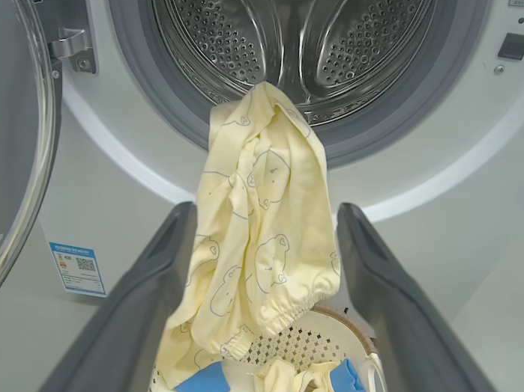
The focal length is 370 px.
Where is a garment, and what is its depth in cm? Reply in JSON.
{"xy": [264, 262], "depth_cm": 42.3}
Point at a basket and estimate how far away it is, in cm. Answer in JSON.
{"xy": [324, 337], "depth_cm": 46.2}
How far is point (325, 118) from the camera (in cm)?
39.8
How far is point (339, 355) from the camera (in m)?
0.457
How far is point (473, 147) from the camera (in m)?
0.365
